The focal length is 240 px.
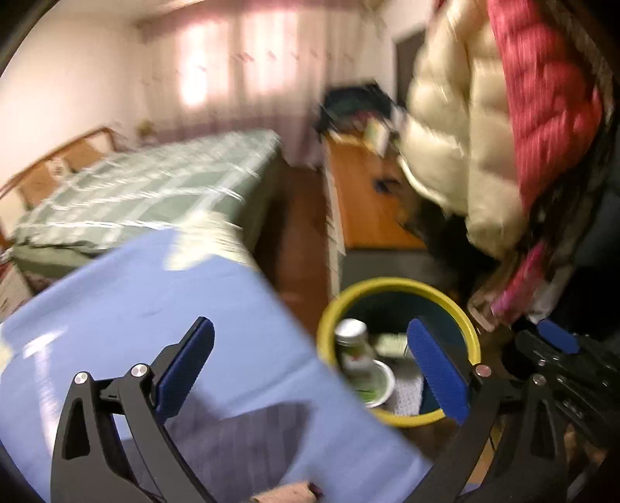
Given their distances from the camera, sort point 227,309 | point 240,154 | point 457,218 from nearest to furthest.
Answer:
1. point 227,309
2. point 457,218
3. point 240,154

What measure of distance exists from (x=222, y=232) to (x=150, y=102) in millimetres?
3422

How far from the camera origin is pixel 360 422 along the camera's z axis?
6.57 inches

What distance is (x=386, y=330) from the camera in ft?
1.327

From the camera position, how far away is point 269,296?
285mm

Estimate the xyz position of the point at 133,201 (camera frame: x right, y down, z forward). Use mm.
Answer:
(-884, -272, 949)

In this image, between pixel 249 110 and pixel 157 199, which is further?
pixel 249 110

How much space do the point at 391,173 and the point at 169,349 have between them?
127.3 cm

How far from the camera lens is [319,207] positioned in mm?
2208

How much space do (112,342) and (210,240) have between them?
0.705 ft

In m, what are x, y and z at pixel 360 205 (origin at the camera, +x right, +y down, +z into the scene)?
(0.195, -0.182, 0.846)

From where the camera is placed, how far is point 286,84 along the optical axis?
7.382 ft

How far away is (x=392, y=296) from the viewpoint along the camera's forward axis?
1.209 ft

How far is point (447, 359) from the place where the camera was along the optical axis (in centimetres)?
7.1

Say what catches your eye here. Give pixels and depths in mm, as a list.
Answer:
- wooden desk [368,205]: 844 mm
- green checked bed [155,194]: 988 mm
- blue-clothed table [136,310]: 244 mm
- yellow-rimmed trash bin [399,281]: 364 mm

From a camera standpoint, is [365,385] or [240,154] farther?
[240,154]

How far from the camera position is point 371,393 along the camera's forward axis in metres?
0.321

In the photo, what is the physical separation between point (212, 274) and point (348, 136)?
1850 mm
